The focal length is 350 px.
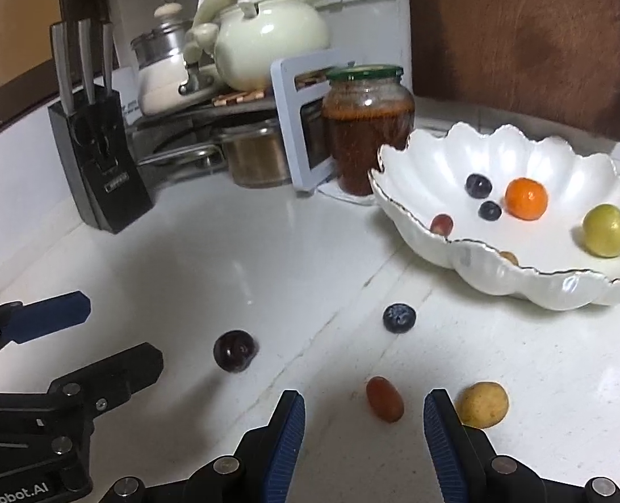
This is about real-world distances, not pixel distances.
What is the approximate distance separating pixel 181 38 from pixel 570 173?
0.56m

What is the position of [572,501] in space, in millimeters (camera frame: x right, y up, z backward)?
(60, -57, -48)

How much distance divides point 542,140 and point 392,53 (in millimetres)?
231

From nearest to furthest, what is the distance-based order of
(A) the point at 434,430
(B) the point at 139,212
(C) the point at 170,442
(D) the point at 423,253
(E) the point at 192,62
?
1. (A) the point at 434,430
2. (C) the point at 170,442
3. (D) the point at 423,253
4. (E) the point at 192,62
5. (B) the point at 139,212

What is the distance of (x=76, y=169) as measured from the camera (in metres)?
0.42

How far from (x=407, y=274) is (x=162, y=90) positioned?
0.45 metres

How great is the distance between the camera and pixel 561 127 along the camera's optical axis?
1.052 ft

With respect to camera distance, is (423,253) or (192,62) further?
(192,62)

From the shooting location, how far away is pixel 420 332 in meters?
0.22

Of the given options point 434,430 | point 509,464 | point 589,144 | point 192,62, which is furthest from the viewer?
point 192,62

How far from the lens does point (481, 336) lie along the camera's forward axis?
8.17 inches

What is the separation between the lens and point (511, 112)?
14.06 inches

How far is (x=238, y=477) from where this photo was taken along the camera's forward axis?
0.07 metres

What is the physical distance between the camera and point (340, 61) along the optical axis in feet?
1.33

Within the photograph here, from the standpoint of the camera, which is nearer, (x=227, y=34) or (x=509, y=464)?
(x=509, y=464)

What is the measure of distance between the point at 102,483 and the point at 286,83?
37.9 centimetres

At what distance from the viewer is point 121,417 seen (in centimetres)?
20.8

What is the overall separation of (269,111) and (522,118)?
316 mm

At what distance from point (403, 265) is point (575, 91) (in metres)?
0.27

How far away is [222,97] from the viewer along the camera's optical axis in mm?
444

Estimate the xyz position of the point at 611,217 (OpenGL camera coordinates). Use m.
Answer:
(0.246, 0.040, -0.211)

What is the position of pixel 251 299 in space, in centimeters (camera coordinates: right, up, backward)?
(-4.9, -3.9, -28.5)

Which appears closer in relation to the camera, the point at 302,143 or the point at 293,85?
the point at 293,85
